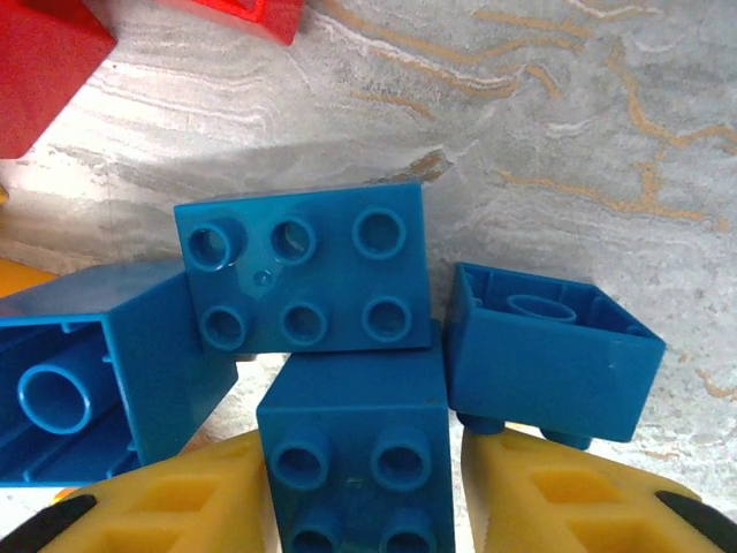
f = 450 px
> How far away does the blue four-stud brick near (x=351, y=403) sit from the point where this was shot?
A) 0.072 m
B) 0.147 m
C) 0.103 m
A)
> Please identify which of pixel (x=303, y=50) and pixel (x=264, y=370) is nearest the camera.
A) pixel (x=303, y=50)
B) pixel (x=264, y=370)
A)
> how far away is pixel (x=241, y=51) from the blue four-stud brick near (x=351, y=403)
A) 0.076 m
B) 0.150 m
A)
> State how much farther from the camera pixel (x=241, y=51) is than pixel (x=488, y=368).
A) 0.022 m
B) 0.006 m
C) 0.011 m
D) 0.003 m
A)
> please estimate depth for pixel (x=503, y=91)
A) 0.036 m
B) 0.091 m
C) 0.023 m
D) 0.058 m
B)
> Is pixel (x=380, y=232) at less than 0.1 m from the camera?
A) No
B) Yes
B)
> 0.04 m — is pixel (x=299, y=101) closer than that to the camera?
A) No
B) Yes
A)
